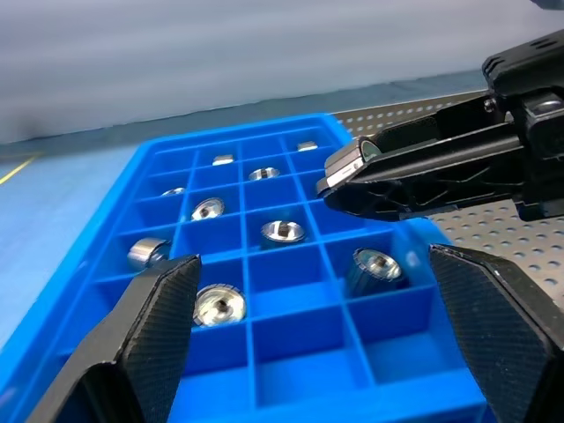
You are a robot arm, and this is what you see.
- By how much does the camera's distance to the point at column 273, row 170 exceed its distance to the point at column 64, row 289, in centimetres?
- 16.8 centimeters
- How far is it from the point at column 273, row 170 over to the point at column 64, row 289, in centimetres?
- 22.3 centimeters
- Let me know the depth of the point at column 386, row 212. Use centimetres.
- 13.5 centimeters
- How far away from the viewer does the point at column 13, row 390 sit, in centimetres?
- 15.3 centimeters
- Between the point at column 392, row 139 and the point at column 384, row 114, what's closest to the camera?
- The point at column 392, row 139
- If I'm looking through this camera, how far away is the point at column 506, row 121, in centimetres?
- 11.4 centimeters
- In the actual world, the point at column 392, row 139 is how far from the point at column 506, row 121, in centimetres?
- 5.4 centimeters
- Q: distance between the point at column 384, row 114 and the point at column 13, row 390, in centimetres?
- 54.0 centimeters
